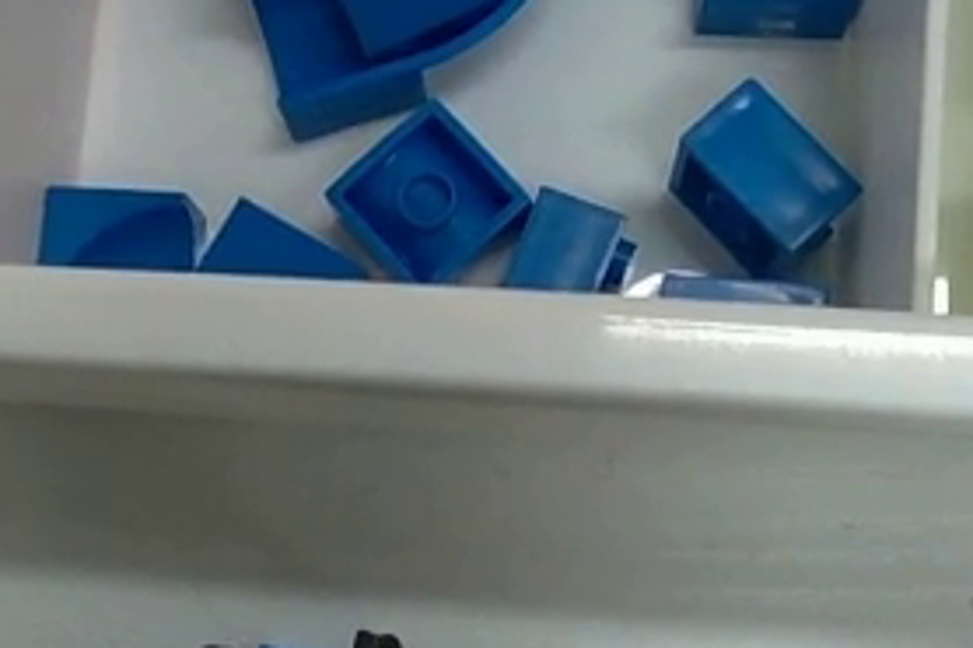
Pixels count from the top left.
For a 0.028 m opening, is the small blue brick at <425, 201> narrow enough?
A. No
B. Yes
-> B
